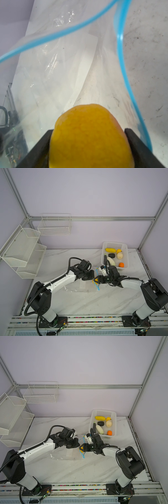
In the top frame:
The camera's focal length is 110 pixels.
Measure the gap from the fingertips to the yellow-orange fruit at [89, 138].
Approximately 3.0 cm.
